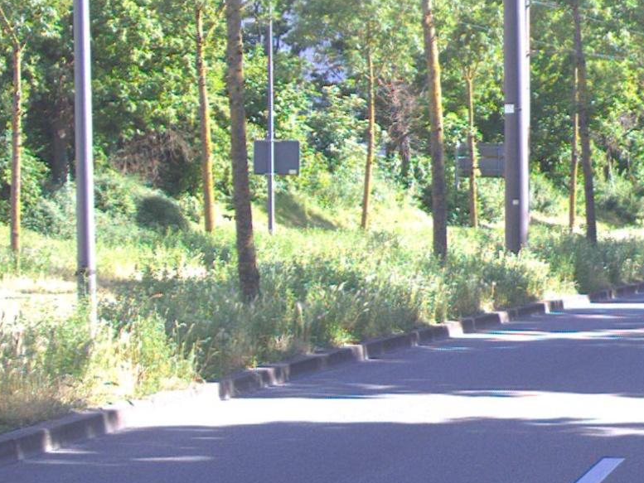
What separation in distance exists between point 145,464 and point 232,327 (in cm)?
537

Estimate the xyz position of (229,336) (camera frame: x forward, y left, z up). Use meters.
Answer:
(21.31, 0.69, -0.71)

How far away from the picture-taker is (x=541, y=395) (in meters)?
21.2

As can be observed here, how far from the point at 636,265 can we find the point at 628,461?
26288mm

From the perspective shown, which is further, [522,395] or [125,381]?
[522,395]

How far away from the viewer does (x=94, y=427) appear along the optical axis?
17091 mm

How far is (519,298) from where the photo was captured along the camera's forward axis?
3363 cm

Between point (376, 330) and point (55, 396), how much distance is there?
8.98 m

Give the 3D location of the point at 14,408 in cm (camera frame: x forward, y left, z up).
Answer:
(1675, 180, -97)

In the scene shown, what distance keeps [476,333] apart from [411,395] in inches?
355

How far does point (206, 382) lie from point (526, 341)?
8880 millimetres

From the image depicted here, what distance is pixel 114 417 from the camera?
17.5 meters

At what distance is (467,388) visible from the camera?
22.0m

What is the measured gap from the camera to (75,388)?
58.8ft

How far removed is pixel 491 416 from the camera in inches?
764

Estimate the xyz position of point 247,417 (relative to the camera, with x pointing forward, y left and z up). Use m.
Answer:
(19.15, 0.50, -1.18)

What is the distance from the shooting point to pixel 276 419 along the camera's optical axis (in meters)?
19.1

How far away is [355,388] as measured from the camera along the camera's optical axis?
21785 millimetres

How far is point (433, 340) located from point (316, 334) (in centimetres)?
366
